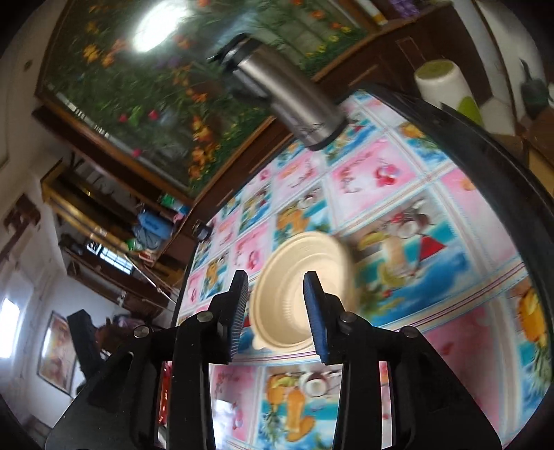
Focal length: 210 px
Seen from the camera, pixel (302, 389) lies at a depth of 19.2 centimeters.
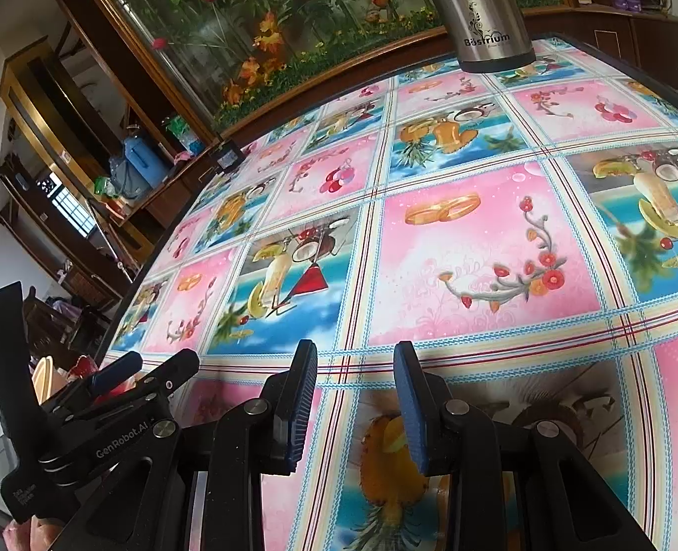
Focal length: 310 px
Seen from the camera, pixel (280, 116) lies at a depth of 122.1 centimeters.
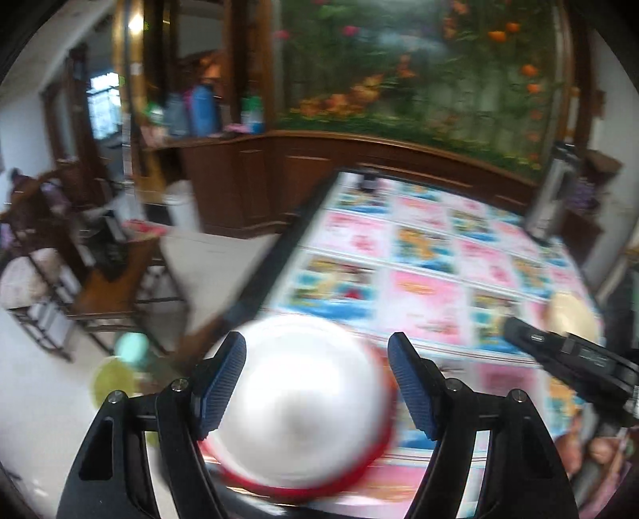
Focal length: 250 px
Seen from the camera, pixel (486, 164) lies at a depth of 106.1 centimeters.
